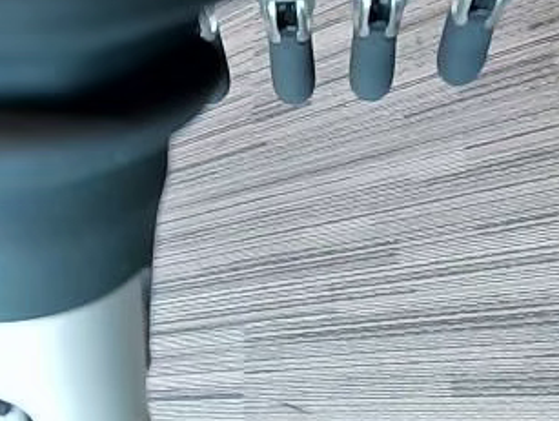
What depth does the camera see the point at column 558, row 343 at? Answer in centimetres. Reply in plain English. The point at column 558, row 343 sits 61.4 centimetres from the camera.
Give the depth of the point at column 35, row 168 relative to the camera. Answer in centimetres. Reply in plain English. Seen from the camera, the point at column 35, row 168 lies at a depth of 5.0 centimetres.
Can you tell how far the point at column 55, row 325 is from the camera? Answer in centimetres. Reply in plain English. The z-distance from the camera to the point at column 55, row 325 is 6.8 centimetres.
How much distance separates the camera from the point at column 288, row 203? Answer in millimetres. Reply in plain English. The estimated depth of the point at column 288, row 203 from the camera is 834 millimetres.
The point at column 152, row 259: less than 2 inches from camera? no
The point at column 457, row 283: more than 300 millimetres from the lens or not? yes
